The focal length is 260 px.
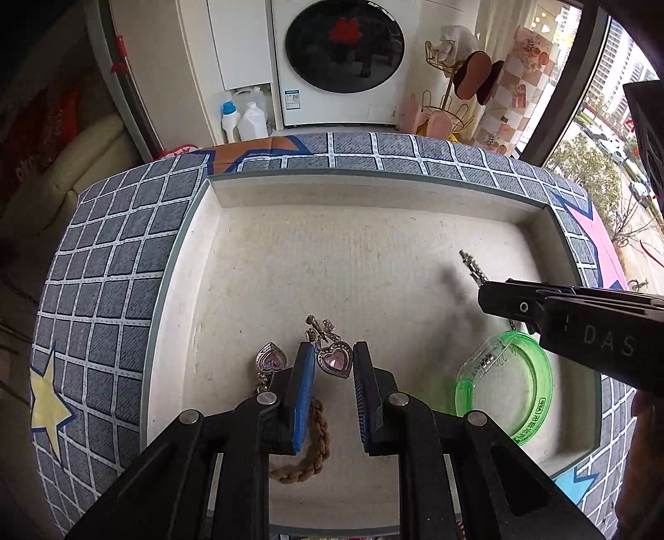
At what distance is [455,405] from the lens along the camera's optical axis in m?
0.121

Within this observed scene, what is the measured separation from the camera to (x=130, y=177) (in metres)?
0.216

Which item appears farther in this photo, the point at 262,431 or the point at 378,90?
the point at 378,90

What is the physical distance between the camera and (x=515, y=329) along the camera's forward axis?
146 mm

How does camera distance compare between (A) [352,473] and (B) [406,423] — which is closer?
(B) [406,423]

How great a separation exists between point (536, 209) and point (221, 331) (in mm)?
268

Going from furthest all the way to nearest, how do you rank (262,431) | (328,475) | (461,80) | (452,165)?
(461,80), (452,165), (328,475), (262,431)

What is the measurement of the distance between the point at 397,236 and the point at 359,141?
116 millimetres

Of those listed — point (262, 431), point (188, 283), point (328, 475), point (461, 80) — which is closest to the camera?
point (262, 431)

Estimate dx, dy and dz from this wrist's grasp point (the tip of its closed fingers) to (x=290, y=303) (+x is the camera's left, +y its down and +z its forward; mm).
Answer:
(27, -23, 24)

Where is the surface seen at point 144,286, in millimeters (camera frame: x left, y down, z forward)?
(150, 2, 161)

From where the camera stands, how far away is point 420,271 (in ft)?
0.541

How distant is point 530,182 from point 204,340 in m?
0.358

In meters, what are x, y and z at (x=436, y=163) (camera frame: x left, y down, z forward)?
(-0.100, -0.118, 0.218)

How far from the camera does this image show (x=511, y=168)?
0.228 meters

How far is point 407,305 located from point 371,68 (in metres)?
1.145

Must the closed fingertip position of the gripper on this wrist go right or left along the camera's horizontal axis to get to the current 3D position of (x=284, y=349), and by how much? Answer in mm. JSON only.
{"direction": "left", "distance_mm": 29}

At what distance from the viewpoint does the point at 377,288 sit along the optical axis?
0.522ft

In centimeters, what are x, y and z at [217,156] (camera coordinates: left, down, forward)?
(11.9, -13.0, 21.8)

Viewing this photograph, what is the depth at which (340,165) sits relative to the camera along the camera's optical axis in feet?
0.691

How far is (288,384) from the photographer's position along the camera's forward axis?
0.083 metres

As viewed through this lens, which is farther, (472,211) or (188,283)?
(472,211)

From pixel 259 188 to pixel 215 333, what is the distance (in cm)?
10.6

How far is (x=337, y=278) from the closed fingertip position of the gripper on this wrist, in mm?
50

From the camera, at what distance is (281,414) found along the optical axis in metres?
0.071

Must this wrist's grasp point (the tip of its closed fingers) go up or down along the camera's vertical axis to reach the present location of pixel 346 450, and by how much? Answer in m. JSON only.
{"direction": "down", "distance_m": 0.055}

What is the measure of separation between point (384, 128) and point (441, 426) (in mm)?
1386
